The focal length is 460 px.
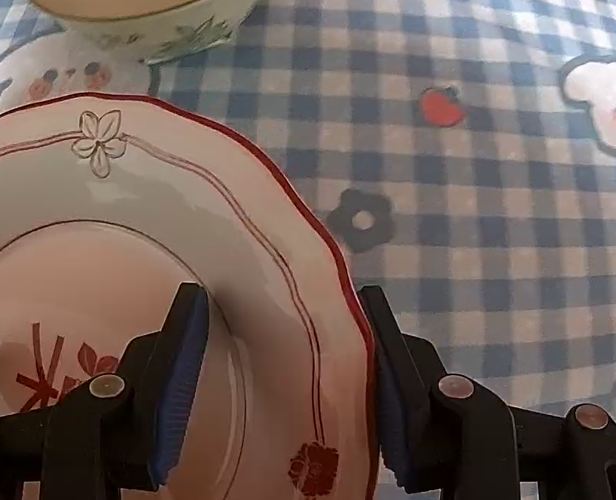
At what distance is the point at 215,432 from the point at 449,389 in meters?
0.067

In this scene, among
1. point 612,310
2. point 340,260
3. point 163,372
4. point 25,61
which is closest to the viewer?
point 163,372

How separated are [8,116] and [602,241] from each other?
259mm

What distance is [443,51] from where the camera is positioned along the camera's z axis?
0.222 meters

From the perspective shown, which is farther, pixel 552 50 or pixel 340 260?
pixel 552 50

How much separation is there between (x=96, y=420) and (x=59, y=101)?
0.102m

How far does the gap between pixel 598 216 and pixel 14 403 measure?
0.261m

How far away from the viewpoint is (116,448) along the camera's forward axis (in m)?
0.067

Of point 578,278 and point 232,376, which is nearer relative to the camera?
point 232,376

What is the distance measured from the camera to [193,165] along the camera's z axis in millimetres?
117

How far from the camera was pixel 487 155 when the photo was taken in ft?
0.684

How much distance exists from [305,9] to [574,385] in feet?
0.769

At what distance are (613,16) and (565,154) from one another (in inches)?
5.30

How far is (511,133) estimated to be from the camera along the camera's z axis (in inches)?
8.33

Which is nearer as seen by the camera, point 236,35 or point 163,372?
point 163,372

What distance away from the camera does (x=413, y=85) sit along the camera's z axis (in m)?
0.216

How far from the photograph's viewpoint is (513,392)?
18.3cm

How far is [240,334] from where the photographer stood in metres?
0.119

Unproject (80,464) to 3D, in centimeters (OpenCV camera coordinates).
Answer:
(-3.3, 3.4, 5.9)

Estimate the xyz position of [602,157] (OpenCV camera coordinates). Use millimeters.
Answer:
(159, -44, 210)

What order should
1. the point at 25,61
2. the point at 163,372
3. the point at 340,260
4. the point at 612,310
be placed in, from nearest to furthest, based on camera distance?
the point at 163,372, the point at 340,260, the point at 612,310, the point at 25,61

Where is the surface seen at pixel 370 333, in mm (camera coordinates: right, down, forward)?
(13, 18, 97)

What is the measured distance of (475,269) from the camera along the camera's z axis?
196 mm
